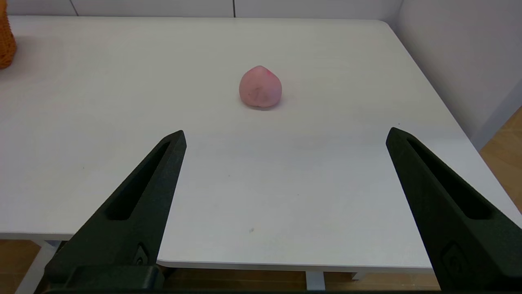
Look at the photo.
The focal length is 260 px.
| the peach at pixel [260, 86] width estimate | 0.06 metres. |
